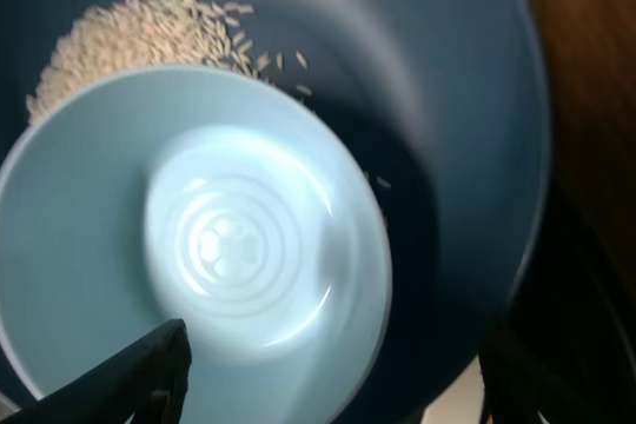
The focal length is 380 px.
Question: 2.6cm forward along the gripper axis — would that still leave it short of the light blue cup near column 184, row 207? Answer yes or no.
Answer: Yes.

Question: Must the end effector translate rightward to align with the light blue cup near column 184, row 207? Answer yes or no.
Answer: No.

